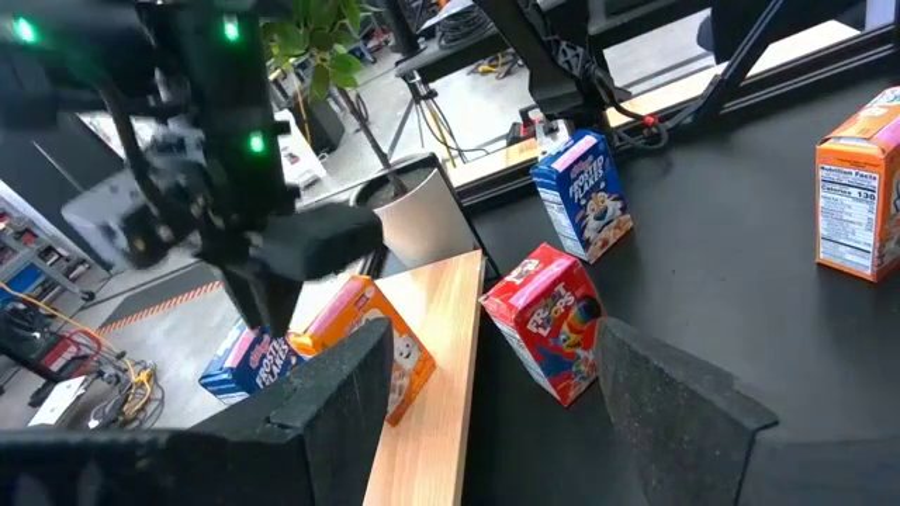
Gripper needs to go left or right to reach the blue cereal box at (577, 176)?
right
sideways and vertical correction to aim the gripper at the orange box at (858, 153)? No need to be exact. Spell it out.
right two hundred fifty-three millimetres, up eighteen millimetres
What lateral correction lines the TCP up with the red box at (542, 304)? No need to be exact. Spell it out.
right fifty-four millimetres
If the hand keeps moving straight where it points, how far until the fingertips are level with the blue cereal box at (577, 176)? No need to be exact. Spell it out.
three hundred fifty-seven millimetres
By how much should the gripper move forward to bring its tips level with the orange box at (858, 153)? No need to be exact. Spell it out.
two hundred four millimetres
